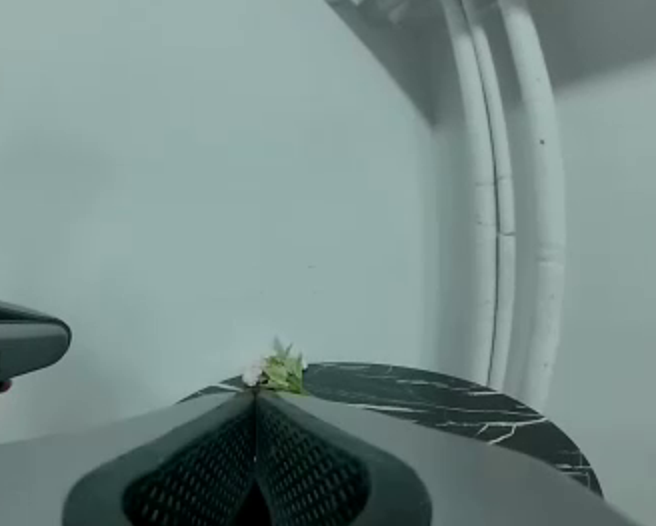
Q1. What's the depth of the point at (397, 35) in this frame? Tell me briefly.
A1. Its depth is about 107 cm.

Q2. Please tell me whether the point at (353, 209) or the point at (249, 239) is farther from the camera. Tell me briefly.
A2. The farther one is the point at (353, 209).

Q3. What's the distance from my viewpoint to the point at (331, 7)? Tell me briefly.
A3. The depth is 90 cm.

